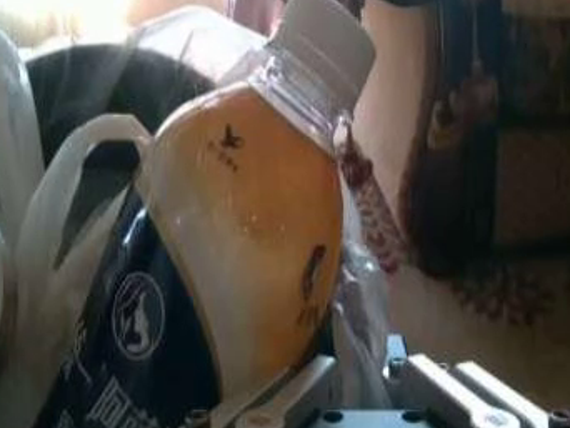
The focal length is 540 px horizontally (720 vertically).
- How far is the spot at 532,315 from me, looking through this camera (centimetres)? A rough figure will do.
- About 101 cm from the camera.
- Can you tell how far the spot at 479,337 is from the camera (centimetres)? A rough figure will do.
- Close to 98 cm.
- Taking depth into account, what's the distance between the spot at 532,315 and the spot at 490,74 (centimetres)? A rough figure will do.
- Straight line: 36 cm.
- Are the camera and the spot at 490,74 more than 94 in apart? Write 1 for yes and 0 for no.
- 0
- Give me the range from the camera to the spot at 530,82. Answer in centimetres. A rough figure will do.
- Roughly 103 cm from the viewpoint.
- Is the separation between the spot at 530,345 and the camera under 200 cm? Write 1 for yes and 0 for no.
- 1
